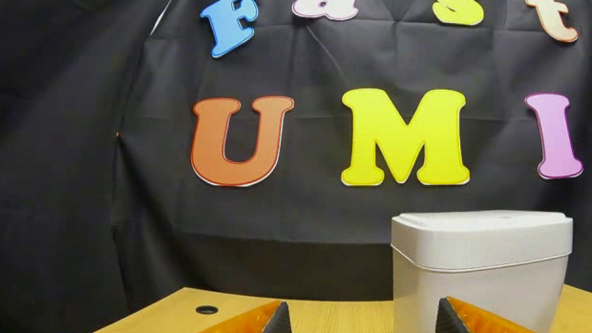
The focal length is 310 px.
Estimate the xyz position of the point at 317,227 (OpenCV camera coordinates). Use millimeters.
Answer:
(49, 170, 735)

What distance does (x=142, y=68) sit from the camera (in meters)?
0.87

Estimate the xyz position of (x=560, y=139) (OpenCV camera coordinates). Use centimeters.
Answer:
(74.8, -10.0, 63.0)

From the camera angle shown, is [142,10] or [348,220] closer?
[348,220]

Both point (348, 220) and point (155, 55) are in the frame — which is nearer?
point (348, 220)

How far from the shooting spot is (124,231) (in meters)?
0.78

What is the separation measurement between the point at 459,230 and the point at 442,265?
0.128 ft

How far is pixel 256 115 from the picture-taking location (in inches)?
32.45

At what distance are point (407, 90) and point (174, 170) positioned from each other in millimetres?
695

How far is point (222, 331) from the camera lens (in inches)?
4.40

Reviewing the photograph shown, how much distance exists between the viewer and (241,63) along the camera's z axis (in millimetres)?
861

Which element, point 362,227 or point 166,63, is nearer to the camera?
point 362,227

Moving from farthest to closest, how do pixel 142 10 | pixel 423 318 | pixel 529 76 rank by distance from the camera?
pixel 142 10, pixel 529 76, pixel 423 318

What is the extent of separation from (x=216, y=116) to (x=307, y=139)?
0.908 feet

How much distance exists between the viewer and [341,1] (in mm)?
845

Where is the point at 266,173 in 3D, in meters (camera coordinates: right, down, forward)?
(-0.077, 0.019, 0.794)

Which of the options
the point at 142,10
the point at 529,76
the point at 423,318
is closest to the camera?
the point at 423,318

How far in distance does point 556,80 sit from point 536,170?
35.8 centimetres

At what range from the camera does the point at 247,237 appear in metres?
0.76

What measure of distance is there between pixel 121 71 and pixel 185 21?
0.962ft

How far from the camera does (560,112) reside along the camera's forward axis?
0.64m

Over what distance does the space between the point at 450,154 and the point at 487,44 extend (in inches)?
17.61

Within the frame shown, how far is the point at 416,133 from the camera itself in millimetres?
741
